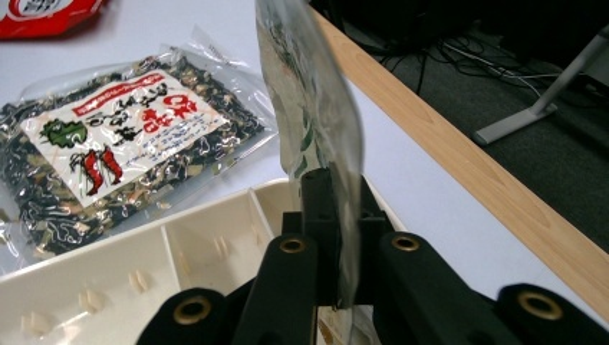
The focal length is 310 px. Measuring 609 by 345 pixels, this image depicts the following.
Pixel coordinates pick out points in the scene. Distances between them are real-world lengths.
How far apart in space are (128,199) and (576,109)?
1932mm

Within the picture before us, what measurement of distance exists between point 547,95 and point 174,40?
1.530 m

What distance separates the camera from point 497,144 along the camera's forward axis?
1284 millimetres

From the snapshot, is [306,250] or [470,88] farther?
[470,88]

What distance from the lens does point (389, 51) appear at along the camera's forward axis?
5.193ft

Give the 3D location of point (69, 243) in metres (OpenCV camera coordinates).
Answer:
(-0.144, 0.044, 0.191)

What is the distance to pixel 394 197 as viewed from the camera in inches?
9.87

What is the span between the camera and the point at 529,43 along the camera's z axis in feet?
5.278

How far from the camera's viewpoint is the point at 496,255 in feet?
0.752

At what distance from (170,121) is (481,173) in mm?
281

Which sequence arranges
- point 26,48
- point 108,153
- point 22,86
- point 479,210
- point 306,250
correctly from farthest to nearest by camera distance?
point 26,48 → point 22,86 → point 479,210 → point 108,153 → point 306,250

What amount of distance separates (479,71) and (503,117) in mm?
341

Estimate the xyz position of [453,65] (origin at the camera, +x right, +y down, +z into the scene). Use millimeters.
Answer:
(772, -553, 1609)

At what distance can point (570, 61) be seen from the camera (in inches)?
59.54

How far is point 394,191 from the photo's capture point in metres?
0.255

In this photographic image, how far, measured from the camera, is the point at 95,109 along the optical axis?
253 millimetres

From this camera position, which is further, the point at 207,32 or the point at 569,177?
the point at 569,177
